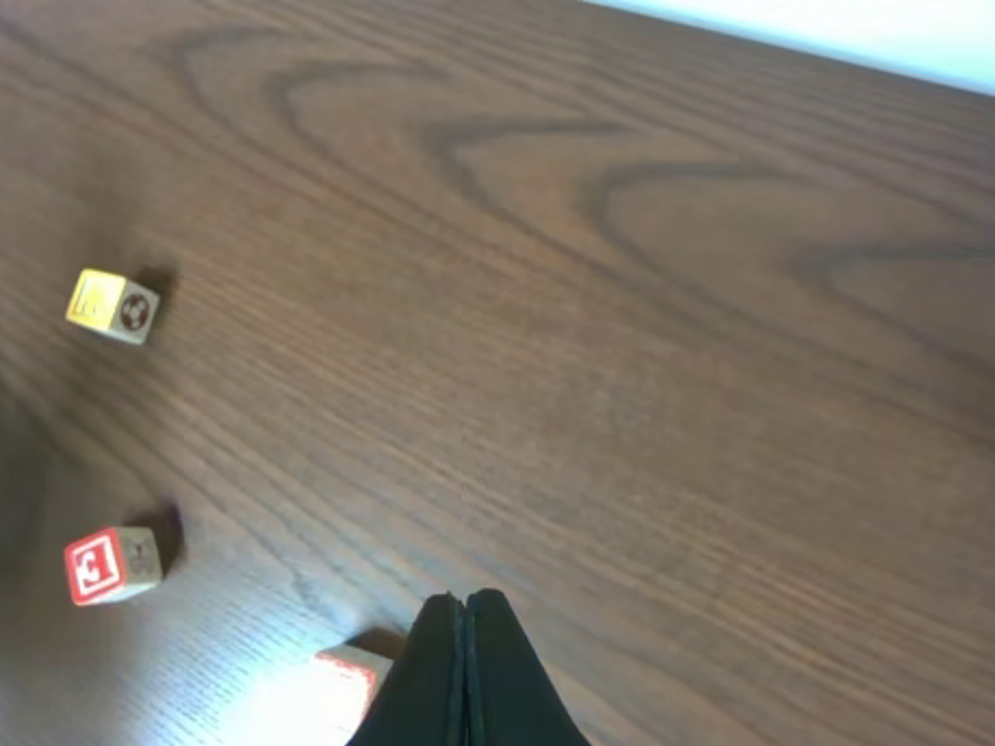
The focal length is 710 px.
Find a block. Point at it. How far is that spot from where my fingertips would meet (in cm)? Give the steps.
Where the fingertips would meet: at (453, 645), depth ≈ 9.5 cm
Block: at (111, 306), depth ≈ 37.4 cm
Forward = object depth - fingertip depth = 37.4 - 9.5 = 27.9 cm
Right of the fingertips ≈ -18.3 cm
Down from the fingertips ≈ -7.8 cm
Total distance = √(forward² + right² + down²) = √(27.9² + (-18.3)² + (-7.8)²) = 34.3 cm
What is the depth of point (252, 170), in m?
0.409
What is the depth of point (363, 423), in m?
0.357
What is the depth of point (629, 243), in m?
0.345
